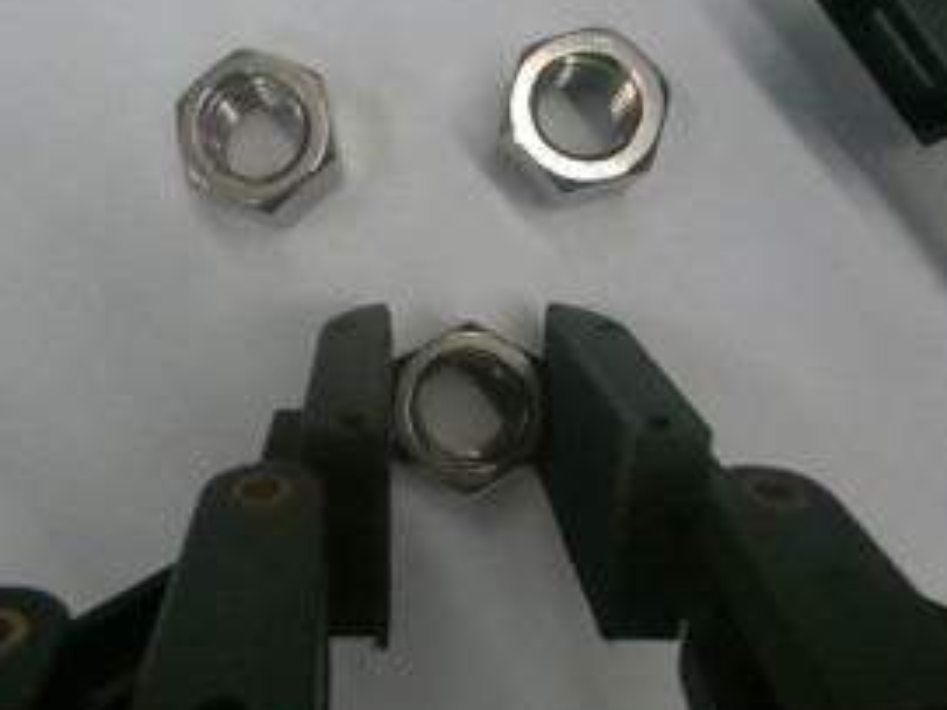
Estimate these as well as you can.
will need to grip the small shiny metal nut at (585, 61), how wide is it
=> approximately 2.1 centimetres
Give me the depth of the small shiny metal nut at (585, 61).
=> approximately 10.3 centimetres
